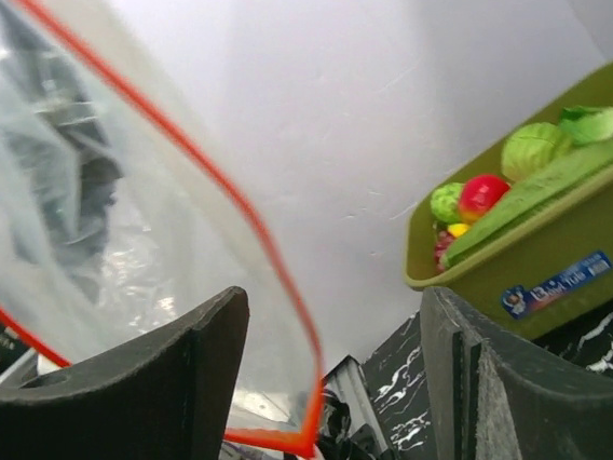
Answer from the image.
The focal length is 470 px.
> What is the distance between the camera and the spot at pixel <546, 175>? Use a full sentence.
From the viewpoint of this photo, the spot at pixel <546, 175> is 47.8 centimetres away.
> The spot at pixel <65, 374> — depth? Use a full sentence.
The distance from the camera to the spot at pixel <65, 374> is 8.7 centimetres.
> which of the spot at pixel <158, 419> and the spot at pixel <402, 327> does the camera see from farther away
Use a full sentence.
Of the spot at pixel <158, 419> and the spot at pixel <402, 327>, the more remote from the camera is the spot at pixel <402, 327>.
